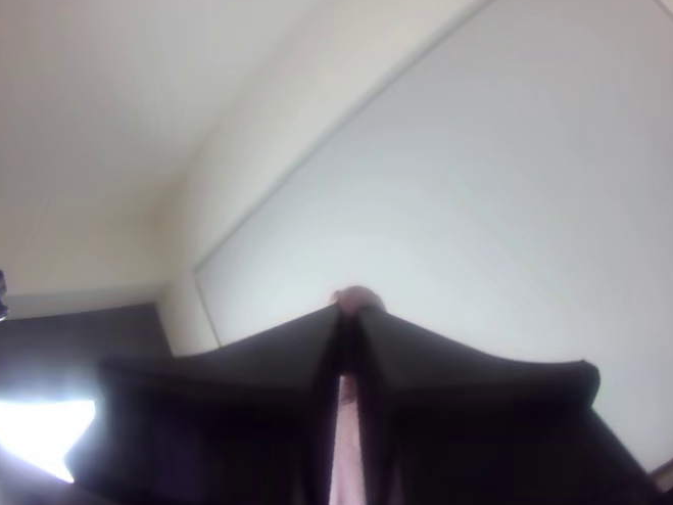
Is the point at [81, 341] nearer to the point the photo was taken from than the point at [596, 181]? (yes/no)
No
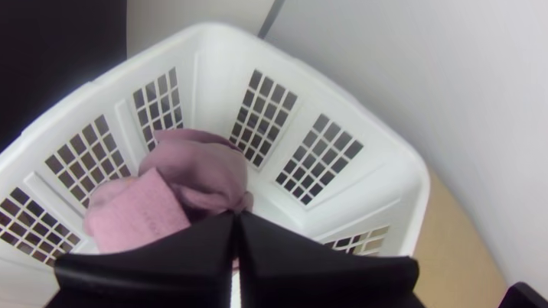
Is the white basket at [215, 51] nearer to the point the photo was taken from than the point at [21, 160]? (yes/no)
No
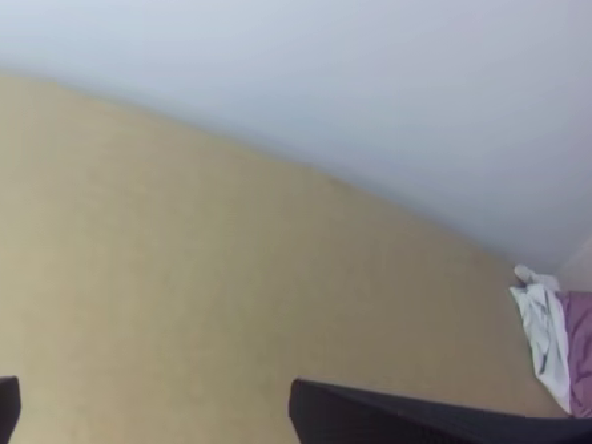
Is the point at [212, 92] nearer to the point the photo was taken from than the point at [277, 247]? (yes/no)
No
